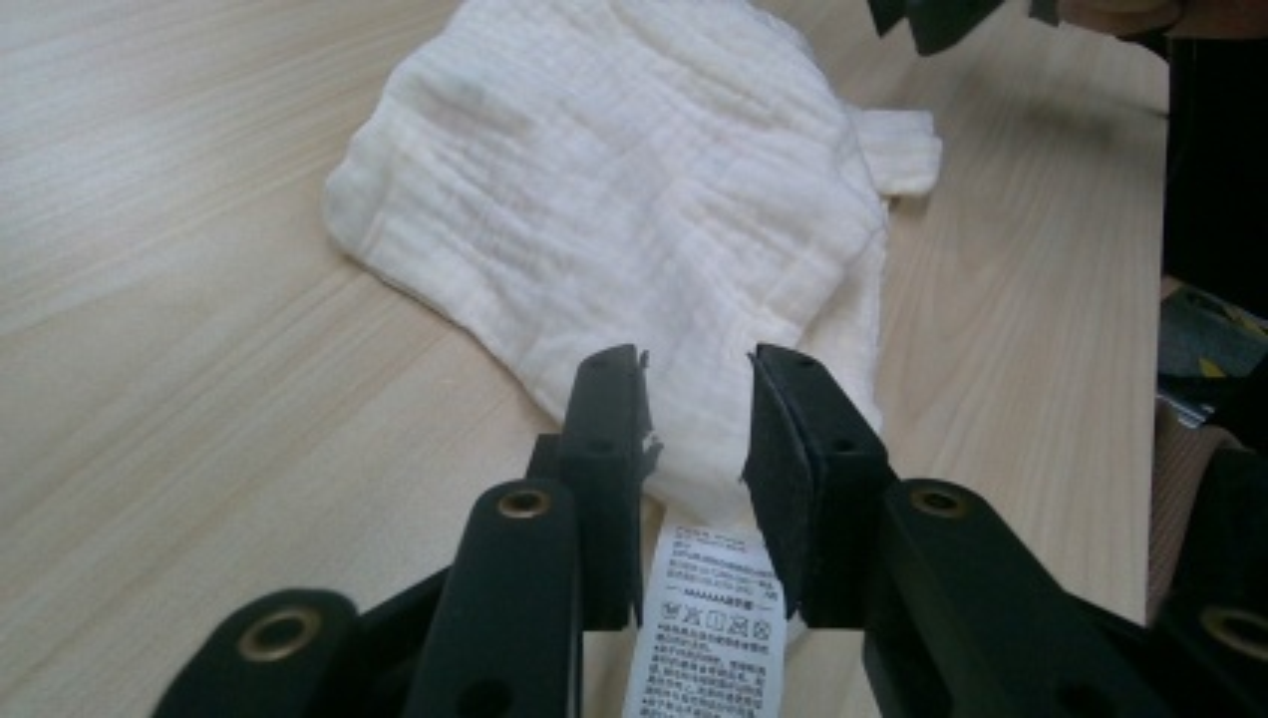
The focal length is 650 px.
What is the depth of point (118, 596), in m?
0.12
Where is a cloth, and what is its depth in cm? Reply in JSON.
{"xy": [608, 183], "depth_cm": 18.3}
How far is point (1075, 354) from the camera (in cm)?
22.4
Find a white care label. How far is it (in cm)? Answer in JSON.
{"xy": [707, 671], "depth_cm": 13.5}
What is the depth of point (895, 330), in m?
0.21
